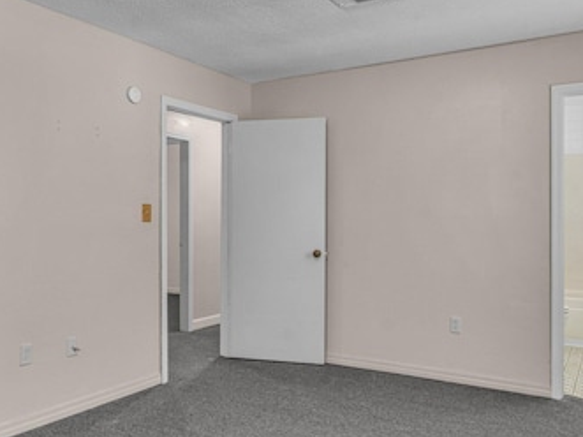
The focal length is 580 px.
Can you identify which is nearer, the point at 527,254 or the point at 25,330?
the point at 25,330

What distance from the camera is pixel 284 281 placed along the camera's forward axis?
4651mm

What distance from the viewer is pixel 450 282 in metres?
4.14

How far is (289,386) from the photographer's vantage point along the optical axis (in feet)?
13.0

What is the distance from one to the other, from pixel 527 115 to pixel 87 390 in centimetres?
331

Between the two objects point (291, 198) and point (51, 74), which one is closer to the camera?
point (51, 74)

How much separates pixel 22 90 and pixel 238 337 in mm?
2548

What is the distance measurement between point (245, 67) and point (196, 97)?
47 cm

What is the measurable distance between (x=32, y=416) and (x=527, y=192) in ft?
10.9

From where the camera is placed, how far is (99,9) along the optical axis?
129 inches

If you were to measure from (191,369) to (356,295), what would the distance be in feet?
4.58

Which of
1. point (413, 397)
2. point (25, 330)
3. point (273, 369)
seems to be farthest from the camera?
point (273, 369)

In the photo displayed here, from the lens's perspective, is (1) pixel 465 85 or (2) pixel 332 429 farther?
(1) pixel 465 85

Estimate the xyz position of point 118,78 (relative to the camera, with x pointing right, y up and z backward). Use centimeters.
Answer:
(-111, 89, -372)

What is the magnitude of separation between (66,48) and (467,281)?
9.81 feet

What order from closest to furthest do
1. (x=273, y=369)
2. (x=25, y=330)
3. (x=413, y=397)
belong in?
(x=25, y=330) < (x=413, y=397) < (x=273, y=369)

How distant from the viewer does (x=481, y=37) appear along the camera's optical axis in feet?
12.6

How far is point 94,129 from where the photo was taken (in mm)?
3526

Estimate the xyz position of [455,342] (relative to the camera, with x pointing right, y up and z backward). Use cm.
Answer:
(115, -88, -410)

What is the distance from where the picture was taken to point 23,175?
3108 millimetres

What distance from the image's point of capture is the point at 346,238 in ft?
15.0

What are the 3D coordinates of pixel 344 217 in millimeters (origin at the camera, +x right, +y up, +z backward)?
(411, 2, -4571)

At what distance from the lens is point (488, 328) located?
3.98 metres
